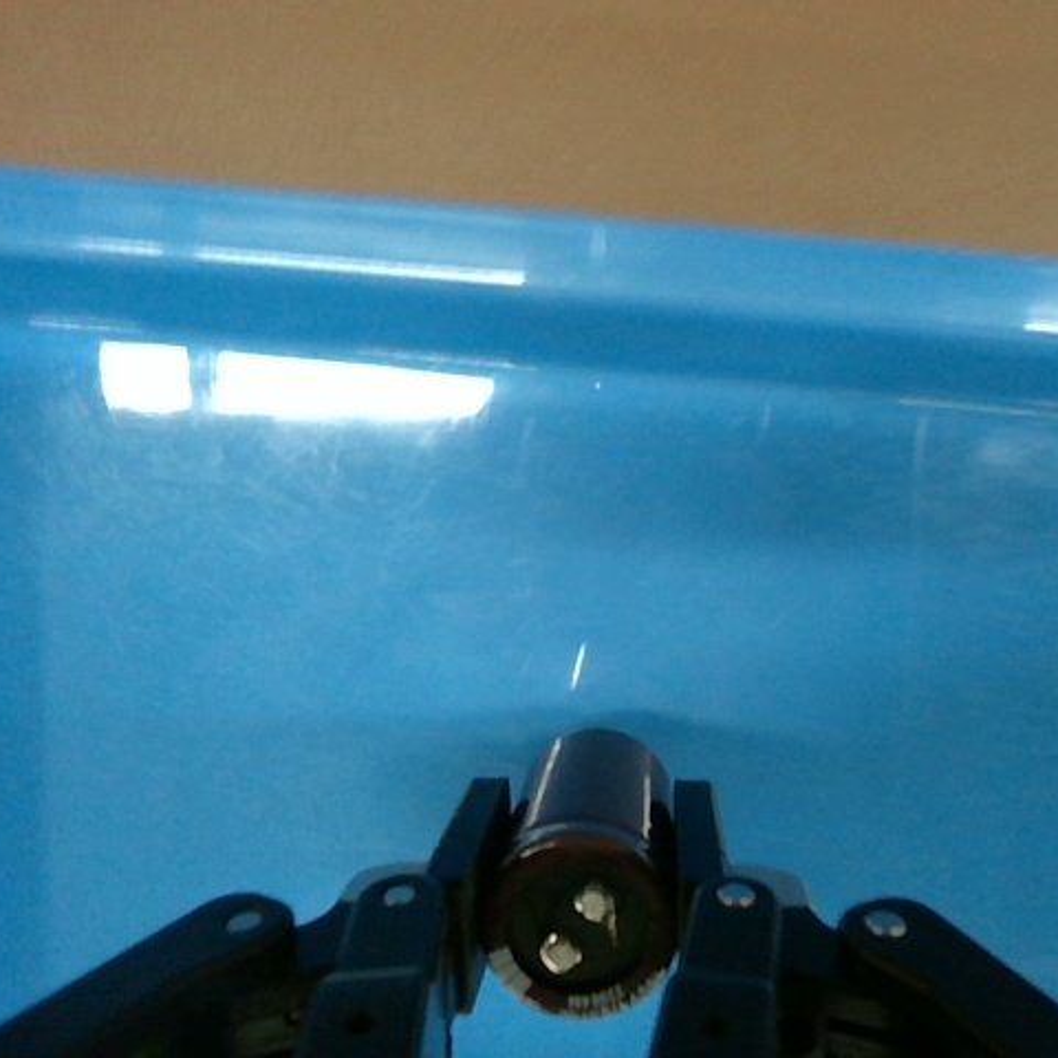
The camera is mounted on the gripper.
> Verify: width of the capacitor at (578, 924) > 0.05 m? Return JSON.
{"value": false}
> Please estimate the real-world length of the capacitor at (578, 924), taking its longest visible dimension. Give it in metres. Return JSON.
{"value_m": 0.050}
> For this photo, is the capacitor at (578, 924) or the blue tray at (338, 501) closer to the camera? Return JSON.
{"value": "capacitor"}
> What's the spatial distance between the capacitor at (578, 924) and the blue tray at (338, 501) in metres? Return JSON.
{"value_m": 0.099}
